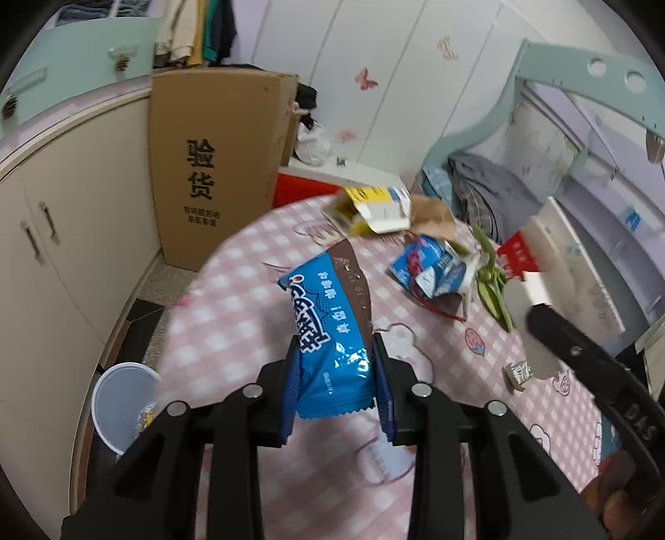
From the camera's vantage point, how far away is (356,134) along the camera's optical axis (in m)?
1.261

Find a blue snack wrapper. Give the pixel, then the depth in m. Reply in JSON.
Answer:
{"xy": [328, 328], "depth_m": 0.108}

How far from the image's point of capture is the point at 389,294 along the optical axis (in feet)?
0.756

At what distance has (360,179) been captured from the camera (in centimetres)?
120.1

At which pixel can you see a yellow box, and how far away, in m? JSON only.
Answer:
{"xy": [370, 208], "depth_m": 0.260}

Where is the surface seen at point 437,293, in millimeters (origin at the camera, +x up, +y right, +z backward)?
(-14, 93, -219)

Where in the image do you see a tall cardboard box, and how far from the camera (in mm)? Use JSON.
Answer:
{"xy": [216, 166], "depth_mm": 697}

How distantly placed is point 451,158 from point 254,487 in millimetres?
1572

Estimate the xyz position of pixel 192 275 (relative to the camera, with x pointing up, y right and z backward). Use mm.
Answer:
(13, -628, -1005)

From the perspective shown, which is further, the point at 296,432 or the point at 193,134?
the point at 193,134

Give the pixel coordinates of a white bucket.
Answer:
(121, 411)

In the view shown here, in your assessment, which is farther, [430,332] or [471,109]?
[471,109]

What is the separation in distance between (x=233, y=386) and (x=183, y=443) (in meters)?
0.090

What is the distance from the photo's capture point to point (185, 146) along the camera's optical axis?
630mm

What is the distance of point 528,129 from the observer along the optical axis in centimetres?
107.7

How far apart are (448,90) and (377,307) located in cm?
145.6

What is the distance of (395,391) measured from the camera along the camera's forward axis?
0.258 ft

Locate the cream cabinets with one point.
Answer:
[54, 233]

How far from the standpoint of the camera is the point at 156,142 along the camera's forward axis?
59.9cm

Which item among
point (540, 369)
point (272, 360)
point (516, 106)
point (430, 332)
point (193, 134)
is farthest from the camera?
point (516, 106)

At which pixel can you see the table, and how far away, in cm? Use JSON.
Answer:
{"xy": [233, 299], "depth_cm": 17.9}

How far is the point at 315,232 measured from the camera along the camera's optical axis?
26.4 centimetres

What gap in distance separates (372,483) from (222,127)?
826 mm
